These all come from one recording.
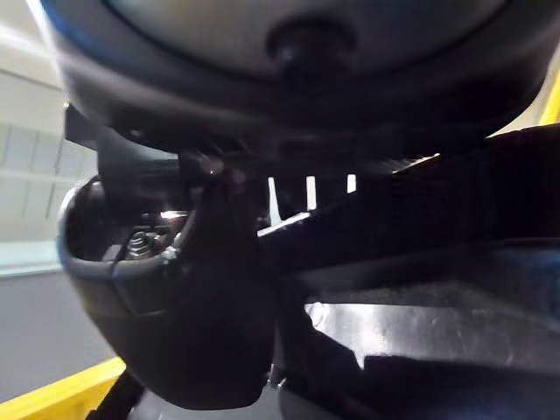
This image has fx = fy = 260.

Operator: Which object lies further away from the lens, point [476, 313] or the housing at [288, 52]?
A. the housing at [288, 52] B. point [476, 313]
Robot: B. point [476, 313]
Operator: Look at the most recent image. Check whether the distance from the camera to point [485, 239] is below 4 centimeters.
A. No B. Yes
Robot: A. No
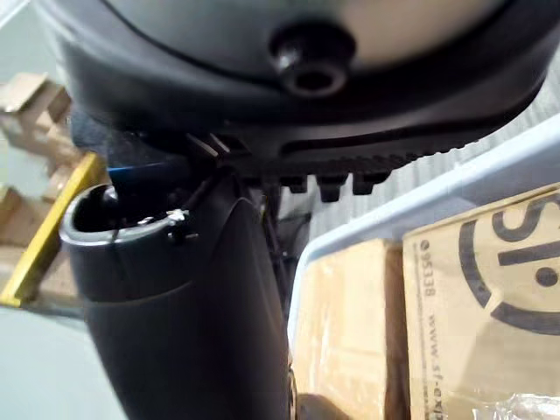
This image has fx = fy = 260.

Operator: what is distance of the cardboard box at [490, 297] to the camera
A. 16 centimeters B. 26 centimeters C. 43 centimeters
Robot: A. 16 centimeters
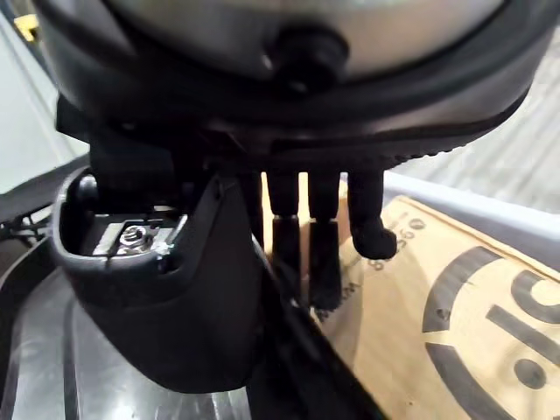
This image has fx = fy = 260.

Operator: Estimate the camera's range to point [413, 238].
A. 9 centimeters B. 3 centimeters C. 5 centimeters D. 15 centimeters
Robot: D. 15 centimeters
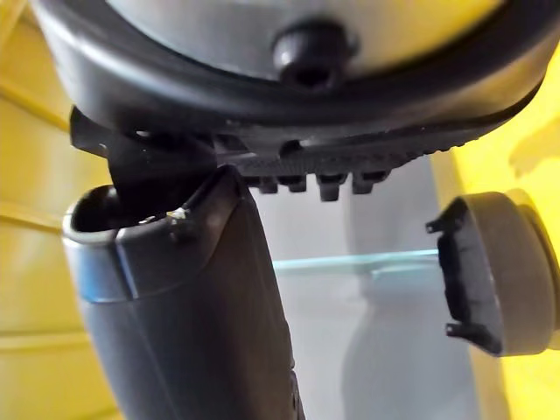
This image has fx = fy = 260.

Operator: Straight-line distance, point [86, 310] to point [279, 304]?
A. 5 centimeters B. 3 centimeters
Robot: A. 5 centimeters
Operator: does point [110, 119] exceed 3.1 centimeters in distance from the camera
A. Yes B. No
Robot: A. Yes
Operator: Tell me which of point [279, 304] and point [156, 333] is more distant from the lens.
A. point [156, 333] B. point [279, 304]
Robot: B. point [279, 304]
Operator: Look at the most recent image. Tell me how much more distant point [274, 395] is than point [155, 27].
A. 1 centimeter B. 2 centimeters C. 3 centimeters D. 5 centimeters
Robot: C. 3 centimeters
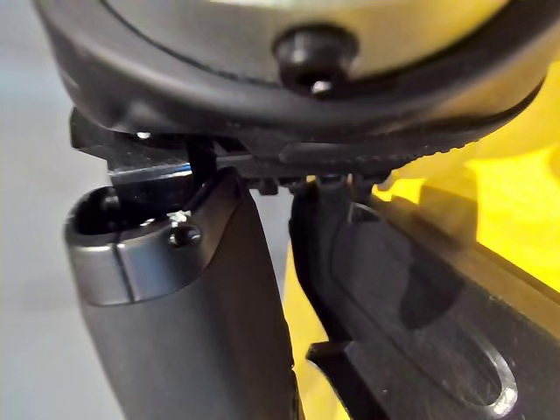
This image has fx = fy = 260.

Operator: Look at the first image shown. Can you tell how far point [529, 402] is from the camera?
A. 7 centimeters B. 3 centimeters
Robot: A. 7 centimeters
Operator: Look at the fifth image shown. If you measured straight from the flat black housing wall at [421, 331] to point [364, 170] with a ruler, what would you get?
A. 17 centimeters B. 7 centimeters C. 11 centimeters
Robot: C. 11 centimeters
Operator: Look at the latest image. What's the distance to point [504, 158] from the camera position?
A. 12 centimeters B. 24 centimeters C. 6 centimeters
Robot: A. 12 centimeters
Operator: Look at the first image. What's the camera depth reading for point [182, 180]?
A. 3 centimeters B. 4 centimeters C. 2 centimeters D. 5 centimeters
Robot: D. 5 centimeters
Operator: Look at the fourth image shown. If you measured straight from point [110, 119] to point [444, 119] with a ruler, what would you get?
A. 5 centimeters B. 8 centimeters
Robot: B. 8 centimeters
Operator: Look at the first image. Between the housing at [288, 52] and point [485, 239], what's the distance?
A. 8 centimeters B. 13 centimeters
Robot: A. 8 centimeters
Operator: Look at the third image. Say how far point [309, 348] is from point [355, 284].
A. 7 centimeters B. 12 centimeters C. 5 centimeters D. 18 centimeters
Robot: A. 7 centimeters
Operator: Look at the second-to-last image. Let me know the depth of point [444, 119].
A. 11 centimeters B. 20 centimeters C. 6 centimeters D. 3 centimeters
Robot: C. 6 centimeters
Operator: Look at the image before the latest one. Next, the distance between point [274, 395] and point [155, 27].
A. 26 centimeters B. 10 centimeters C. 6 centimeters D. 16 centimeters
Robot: B. 10 centimeters
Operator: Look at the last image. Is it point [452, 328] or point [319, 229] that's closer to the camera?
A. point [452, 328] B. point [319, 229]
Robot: A. point [452, 328]
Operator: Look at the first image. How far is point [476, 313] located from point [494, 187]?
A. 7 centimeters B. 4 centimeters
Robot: B. 4 centimeters
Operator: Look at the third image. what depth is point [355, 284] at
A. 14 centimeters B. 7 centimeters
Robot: A. 14 centimeters
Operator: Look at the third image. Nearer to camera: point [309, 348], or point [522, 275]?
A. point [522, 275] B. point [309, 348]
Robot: B. point [309, 348]
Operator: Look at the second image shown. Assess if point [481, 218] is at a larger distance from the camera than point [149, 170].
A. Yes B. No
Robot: A. Yes
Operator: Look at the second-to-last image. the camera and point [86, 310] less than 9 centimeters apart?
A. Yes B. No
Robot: A. Yes
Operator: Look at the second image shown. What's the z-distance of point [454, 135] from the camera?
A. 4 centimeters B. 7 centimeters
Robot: B. 7 centimeters
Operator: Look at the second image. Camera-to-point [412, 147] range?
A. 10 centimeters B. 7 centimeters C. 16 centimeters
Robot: B. 7 centimeters
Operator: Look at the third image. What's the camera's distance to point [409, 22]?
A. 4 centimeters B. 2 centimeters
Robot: A. 4 centimeters
